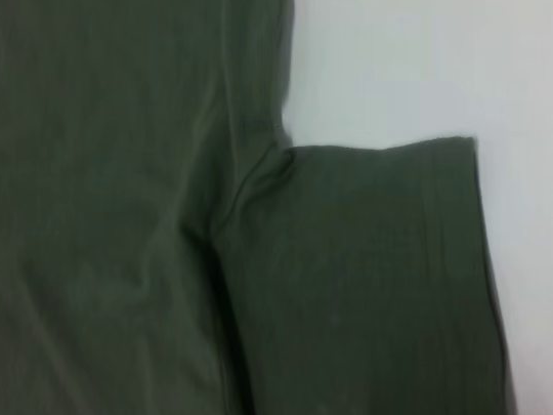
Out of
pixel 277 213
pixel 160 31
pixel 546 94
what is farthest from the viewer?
pixel 160 31

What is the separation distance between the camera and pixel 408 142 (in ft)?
0.81

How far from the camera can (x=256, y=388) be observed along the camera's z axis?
0.25 m

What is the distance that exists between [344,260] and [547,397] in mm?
85

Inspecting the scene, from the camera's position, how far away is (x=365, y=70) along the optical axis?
0.26 metres

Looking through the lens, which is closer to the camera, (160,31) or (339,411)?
(339,411)

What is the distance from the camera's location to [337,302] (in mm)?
242

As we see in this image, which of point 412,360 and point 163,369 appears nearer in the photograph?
point 412,360

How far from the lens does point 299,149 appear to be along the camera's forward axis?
0.876 ft

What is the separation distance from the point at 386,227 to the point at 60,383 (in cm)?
17.0

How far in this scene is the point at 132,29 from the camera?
1.102ft

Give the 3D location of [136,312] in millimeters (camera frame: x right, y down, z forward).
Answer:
(-63, 47, 283)

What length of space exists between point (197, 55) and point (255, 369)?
154mm

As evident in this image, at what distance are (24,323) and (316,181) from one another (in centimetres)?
16.9

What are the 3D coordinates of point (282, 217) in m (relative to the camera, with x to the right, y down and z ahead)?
(0.002, 0.004, 0.263)

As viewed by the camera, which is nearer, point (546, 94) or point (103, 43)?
point (546, 94)

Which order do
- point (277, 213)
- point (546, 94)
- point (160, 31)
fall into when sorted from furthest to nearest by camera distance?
point (160, 31) > point (277, 213) > point (546, 94)

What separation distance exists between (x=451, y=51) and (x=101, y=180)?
0.18 m

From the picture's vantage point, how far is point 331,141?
262 millimetres

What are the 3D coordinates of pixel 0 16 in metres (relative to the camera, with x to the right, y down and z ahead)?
(-0.177, -0.122, 0.405)

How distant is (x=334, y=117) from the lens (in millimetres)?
264

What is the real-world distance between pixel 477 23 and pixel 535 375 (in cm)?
13.4

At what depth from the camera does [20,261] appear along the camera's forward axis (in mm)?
331
